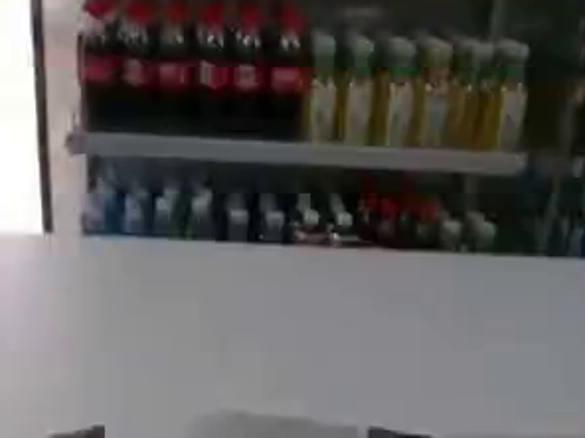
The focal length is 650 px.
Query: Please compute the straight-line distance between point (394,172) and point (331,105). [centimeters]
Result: About 30.0 cm.
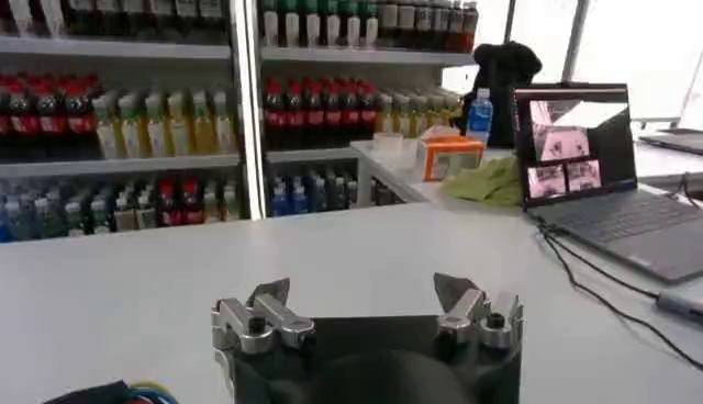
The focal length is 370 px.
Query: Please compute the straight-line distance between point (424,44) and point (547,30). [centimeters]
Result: About 128.7 cm.
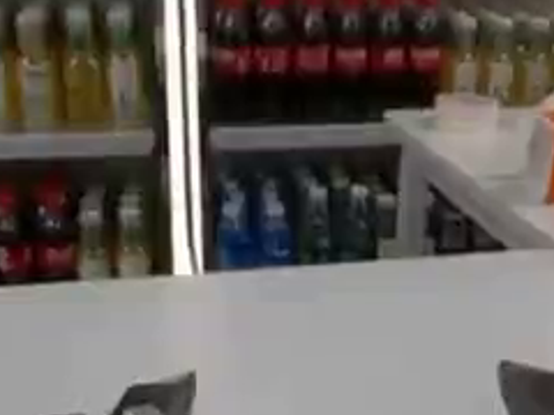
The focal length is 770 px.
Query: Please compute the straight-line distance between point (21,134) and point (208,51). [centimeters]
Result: About 34.4 cm.
